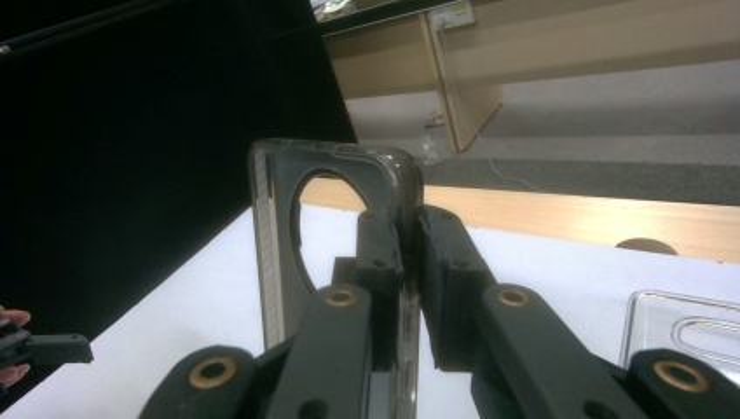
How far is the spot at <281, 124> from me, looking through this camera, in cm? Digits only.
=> 157.9
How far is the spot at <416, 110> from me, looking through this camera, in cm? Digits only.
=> 250.5
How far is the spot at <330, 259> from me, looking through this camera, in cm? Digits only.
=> 46.2
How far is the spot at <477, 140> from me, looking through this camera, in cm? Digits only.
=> 195.2
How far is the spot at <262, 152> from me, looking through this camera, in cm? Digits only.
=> 15.6
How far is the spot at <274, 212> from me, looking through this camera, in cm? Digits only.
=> 16.0
